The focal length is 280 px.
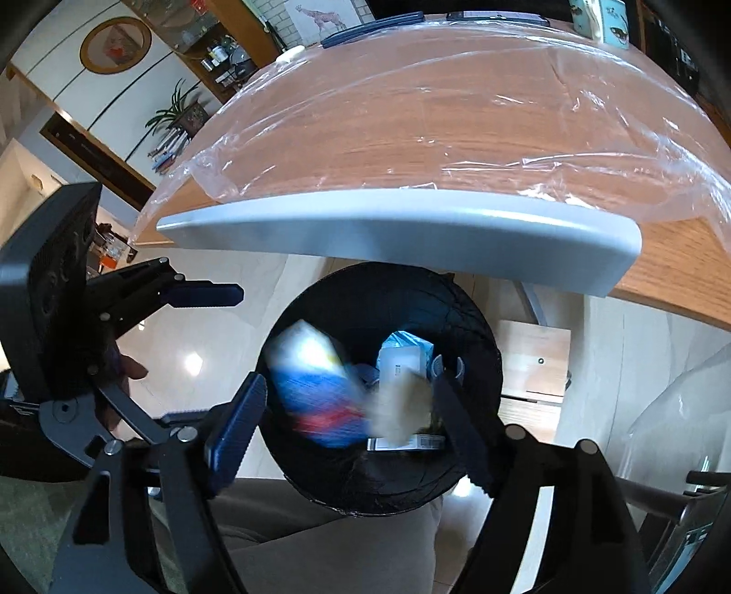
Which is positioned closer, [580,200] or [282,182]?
[580,200]

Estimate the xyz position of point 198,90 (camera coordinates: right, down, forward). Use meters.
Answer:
(-1.075, -1.521, 1.304)

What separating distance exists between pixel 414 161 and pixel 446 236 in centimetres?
5.4

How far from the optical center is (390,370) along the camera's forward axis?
34.0 centimetres

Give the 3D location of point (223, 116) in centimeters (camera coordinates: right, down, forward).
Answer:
(-19.6, -29.1, 32.3)

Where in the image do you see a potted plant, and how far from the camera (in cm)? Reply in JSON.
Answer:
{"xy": [178, 114], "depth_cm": 119.6}

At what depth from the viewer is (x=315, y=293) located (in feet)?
0.97

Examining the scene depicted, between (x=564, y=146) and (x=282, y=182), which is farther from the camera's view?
(x=282, y=182)

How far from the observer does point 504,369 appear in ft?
1.29

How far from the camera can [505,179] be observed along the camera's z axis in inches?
3.73

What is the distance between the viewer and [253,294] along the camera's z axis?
129.6cm

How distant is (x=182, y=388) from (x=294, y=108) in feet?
5.00

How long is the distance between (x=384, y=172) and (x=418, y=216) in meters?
0.05

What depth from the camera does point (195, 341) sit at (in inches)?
53.74

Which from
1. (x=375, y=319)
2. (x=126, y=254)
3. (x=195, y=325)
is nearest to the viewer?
(x=375, y=319)

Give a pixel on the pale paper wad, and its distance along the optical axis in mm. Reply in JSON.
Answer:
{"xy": [402, 406], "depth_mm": 320}

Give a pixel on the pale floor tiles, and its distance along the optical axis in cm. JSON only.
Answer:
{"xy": [192, 347], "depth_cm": 136.3}

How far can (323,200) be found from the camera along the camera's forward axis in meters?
0.10

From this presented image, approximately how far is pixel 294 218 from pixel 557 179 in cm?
11.3

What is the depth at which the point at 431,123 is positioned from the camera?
0.13 m
